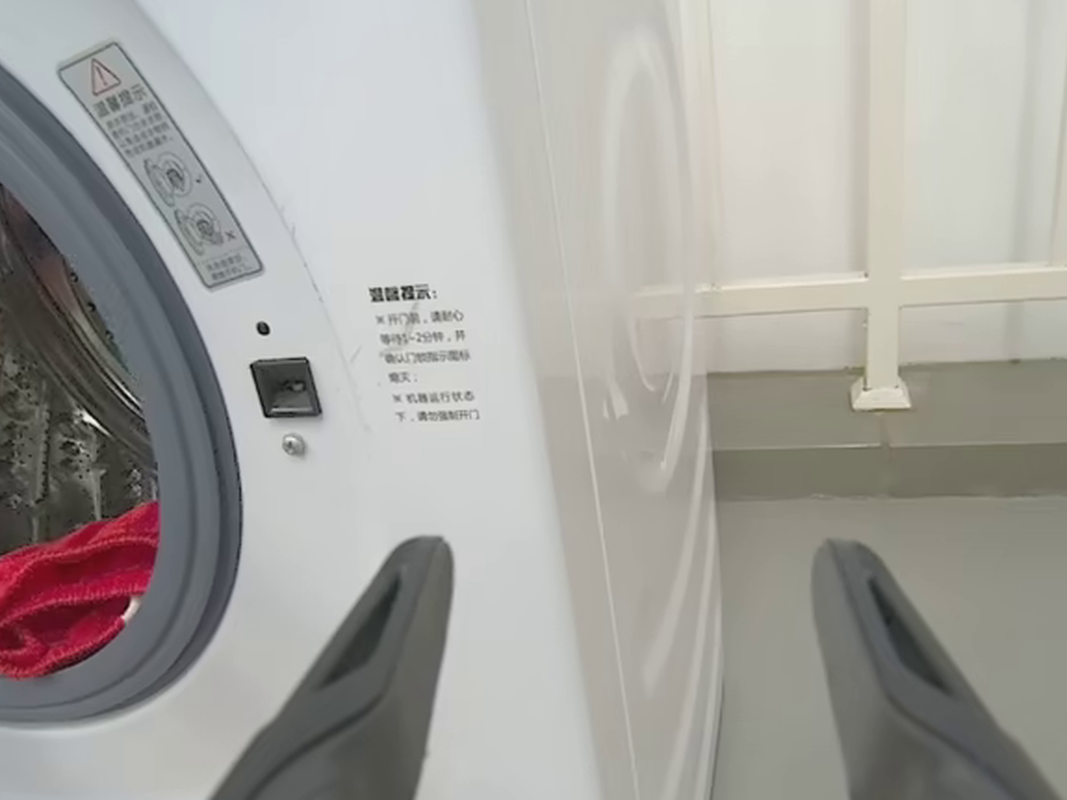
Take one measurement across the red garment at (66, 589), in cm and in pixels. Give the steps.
True size ≈ 5.4 cm
Endpoints: (50, 543), (90, 653)
Size in pixels = √((90 − 50)² + (653 − 543)²) = 117 px
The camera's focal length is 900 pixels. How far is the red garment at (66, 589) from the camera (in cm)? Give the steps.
Distance = focal length × true size / size in pixels = 900 × 5.4 / 117 = 41.5 cm
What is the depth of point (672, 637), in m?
0.501
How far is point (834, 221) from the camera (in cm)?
106.0
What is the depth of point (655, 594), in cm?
45.9
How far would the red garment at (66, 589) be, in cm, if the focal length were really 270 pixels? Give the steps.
Distance = focal length × true size / size in pixels = 270 × 5.4 / 117 = 12.5 cm
